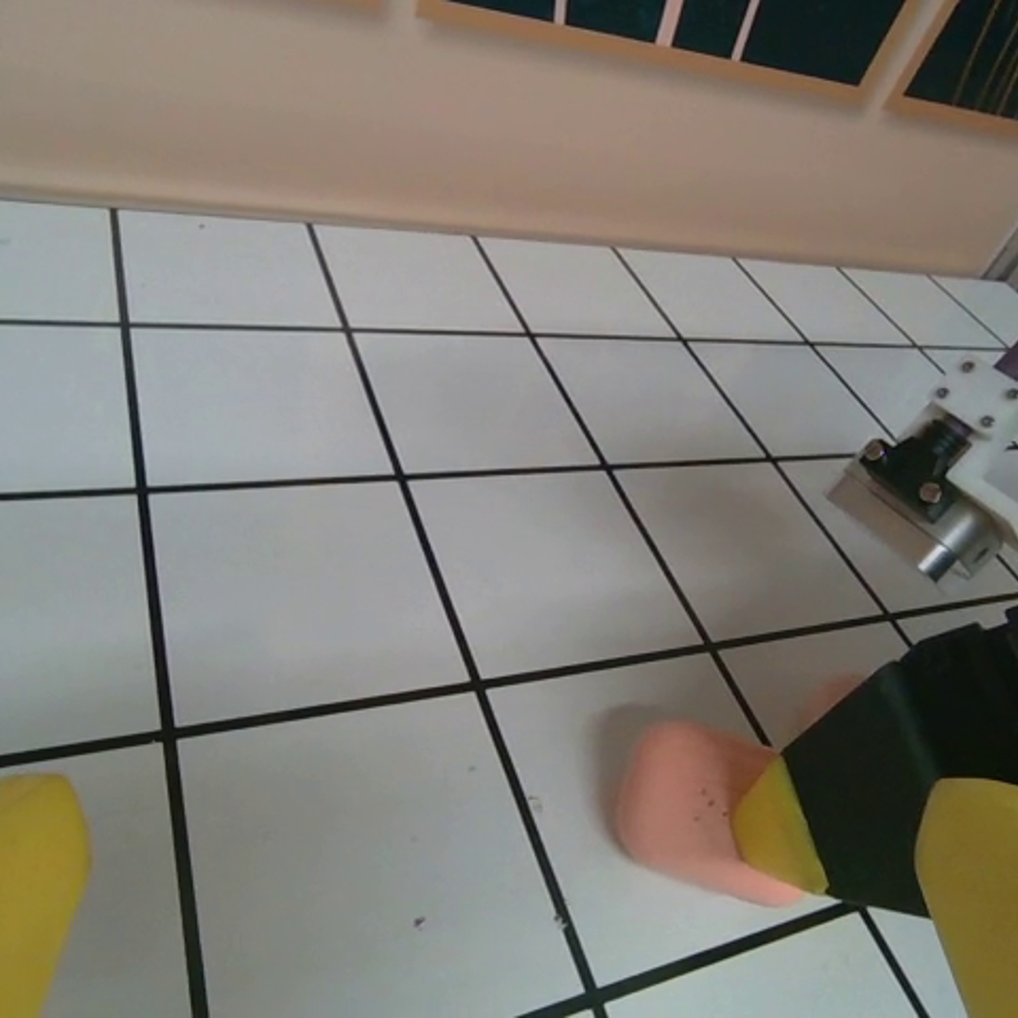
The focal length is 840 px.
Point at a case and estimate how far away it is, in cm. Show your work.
Location: (696, 806)
Edges: (696, 885), (736, 736)
Span in pixels = sqrt((736 - 696)^2 + (885 - 736)^2) = 154 px
Physical span ≈ 4.8 cm
Depth = focal length * physical span / span in pixels = 840 * 4.8 / 154 = 26.2 cm
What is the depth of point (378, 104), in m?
0.47
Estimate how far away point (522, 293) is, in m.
0.48
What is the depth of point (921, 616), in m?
0.38
